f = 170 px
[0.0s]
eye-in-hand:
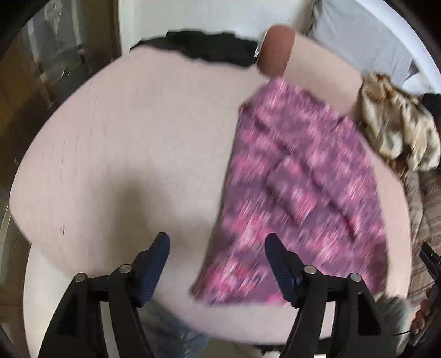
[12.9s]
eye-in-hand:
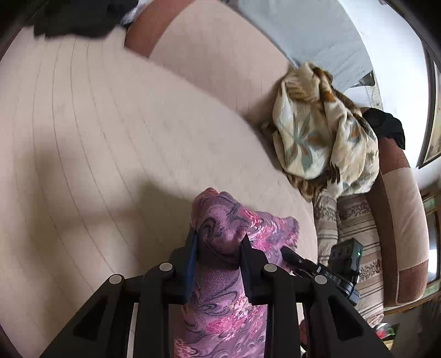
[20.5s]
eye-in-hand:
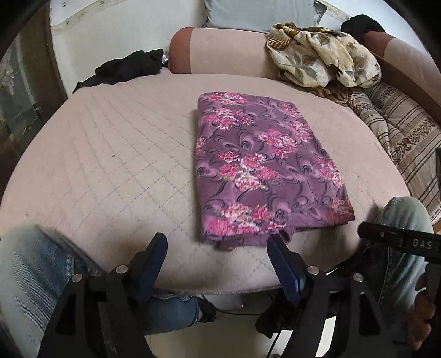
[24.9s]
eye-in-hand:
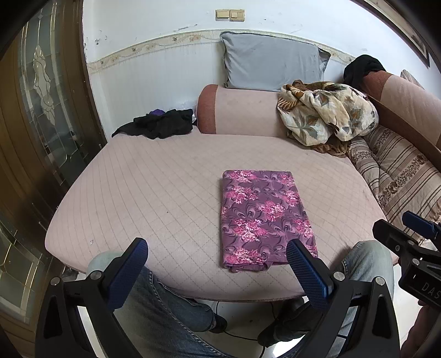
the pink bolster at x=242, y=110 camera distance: 79 cm
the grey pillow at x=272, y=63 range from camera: 72 cm
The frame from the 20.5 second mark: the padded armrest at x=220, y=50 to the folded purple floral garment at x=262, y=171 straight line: 63 cm
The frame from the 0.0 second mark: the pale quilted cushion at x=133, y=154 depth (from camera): 25 cm
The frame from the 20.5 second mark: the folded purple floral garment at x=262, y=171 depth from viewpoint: 22 cm
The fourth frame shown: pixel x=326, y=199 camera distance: 50 cm
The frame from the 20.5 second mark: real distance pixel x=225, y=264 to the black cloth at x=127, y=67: 72 cm
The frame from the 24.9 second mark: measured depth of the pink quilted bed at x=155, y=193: 53 cm
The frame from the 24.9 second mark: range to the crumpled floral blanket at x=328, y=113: 59 cm
